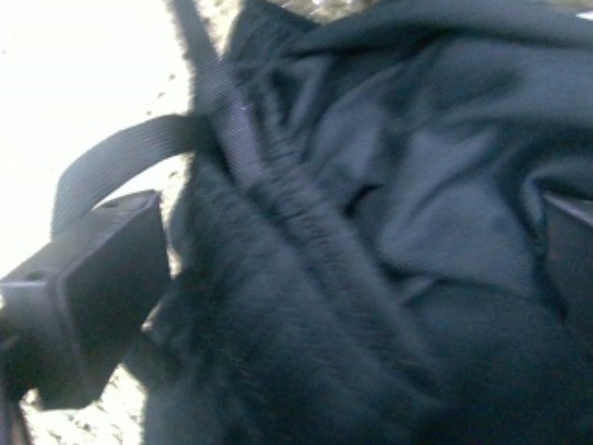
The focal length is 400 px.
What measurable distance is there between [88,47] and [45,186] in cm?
6.4

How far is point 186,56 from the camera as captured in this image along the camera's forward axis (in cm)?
17.3

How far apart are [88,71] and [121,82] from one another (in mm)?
17

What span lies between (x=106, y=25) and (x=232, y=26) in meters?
0.058

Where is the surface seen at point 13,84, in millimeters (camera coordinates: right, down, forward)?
(-127, -62, 188)

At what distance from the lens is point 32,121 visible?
0.610ft

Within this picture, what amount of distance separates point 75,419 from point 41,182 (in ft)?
0.342

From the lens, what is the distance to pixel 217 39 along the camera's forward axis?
17.1 centimetres

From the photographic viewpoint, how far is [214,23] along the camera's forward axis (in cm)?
17.3

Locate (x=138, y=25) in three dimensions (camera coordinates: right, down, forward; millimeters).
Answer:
(-69, -86, 179)

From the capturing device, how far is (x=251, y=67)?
0.538ft

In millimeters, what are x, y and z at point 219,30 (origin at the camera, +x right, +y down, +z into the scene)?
(-32, -81, 172)

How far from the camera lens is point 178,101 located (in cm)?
17.4

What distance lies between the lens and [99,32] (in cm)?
18.2

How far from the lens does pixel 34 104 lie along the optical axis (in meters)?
0.186

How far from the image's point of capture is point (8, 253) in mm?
185
